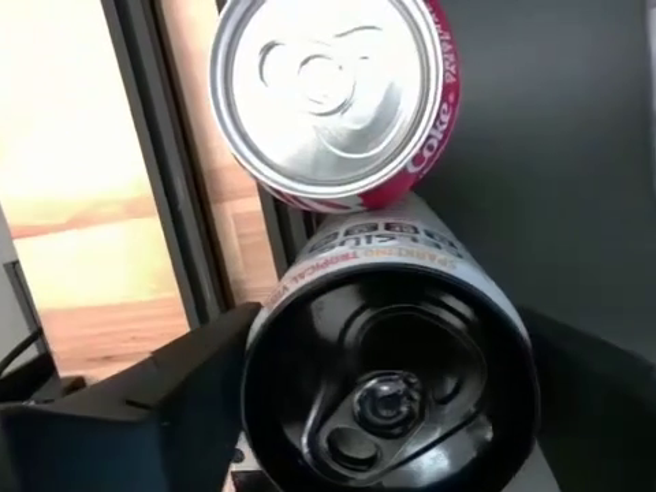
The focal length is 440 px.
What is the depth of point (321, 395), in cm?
8.4
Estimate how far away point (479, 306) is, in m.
0.080
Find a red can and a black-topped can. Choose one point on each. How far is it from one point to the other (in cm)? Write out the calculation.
Red can: pixel (332, 101), depth ≈ 9.8 cm
Black-topped can: pixel (388, 390), depth ≈ 8.0 cm
Offset in the image plane ≈ 5.9 cm
Depth offset = 9.8 - 8.0 = 1.8 cm
Total distance = √(offset in the image plane² + depth offset²) = √(5.9² + 1.8²) = 6.2 cm
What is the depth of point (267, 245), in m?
0.241
